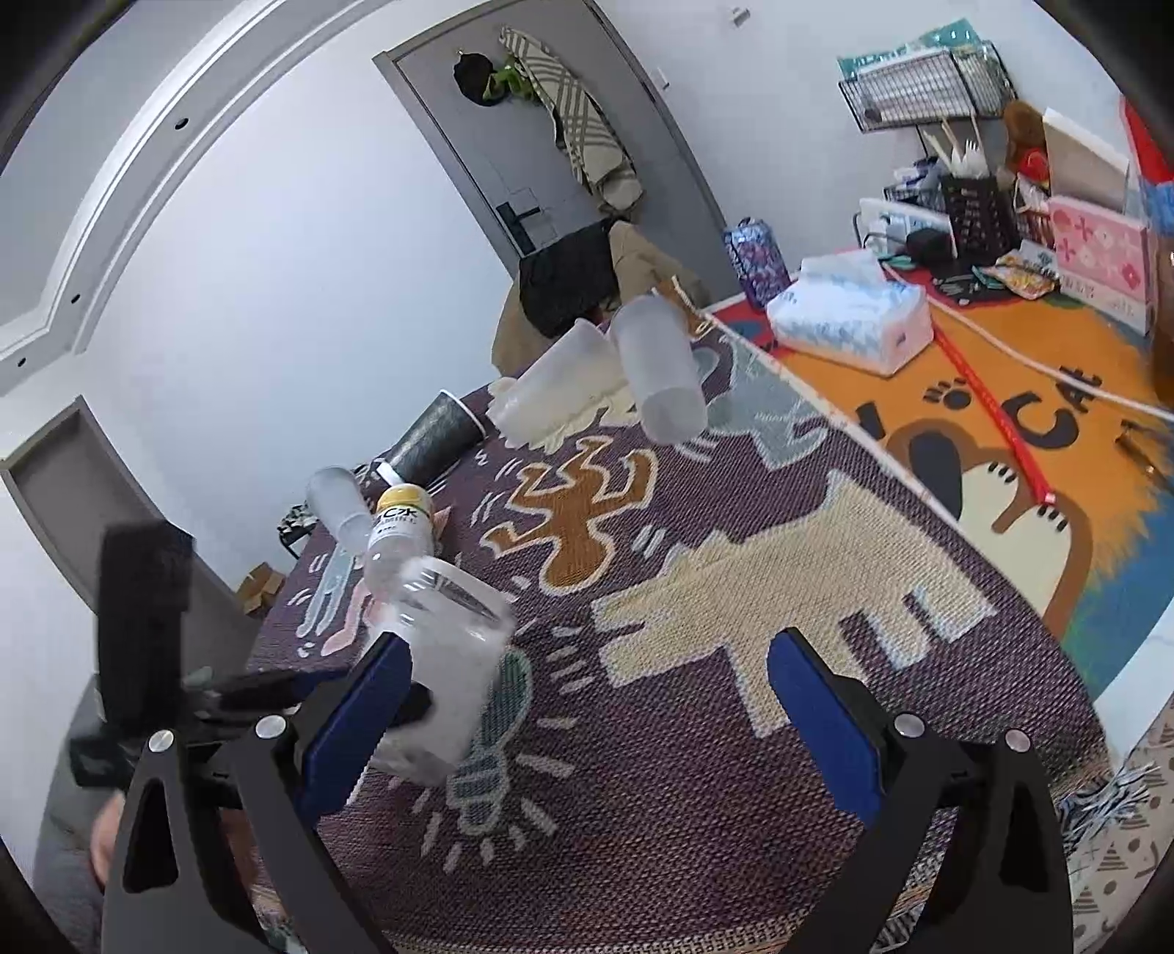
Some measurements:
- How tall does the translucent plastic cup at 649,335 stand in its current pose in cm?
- roughly 7.0 centimetres
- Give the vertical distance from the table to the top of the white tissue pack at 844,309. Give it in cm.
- roughly 7.7 centimetres
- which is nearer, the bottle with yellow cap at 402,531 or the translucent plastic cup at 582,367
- the bottle with yellow cap
